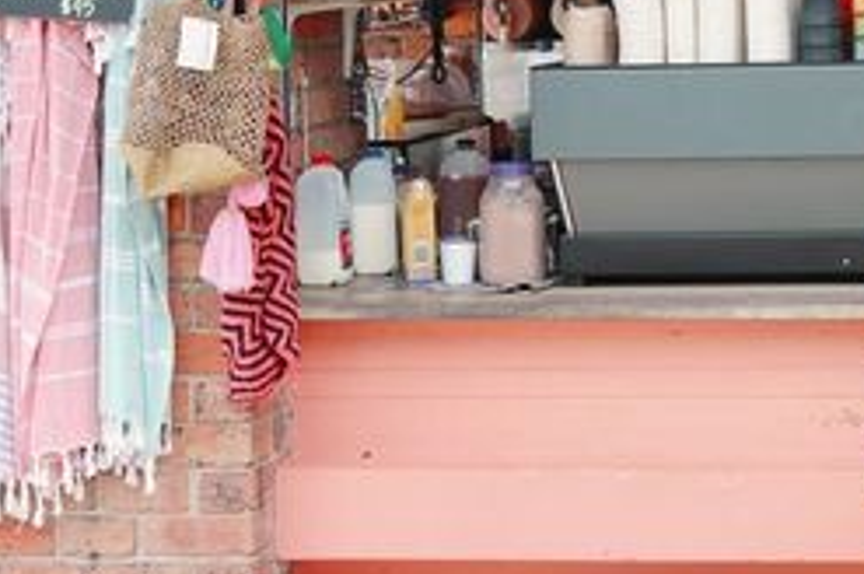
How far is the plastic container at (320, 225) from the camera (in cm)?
594.9
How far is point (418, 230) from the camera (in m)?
6.02
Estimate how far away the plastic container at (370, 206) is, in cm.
607.8
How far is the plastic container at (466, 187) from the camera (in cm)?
610.9
